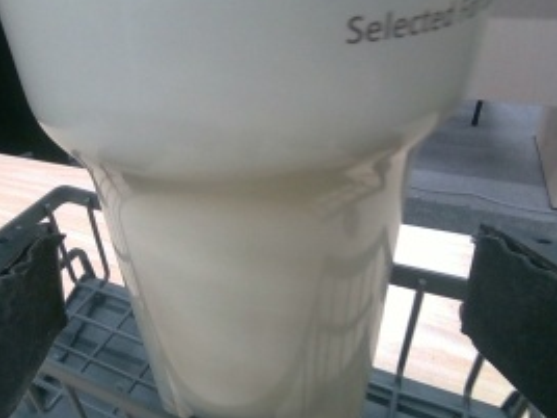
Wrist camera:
Input: Given pixel (462, 263) and the tumbler located at (248, 117), return the one closer to the camera.
Output: The tumbler located at (248, 117).
Input: Given pixel (289, 57) and pixel (468, 192), return the one closer to the camera.
Output: Pixel (289, 57).
Input: Given pixel (250, 102) and pixel (173, 367), return the one closer to the camera.
Output: Pixel (250, 102).
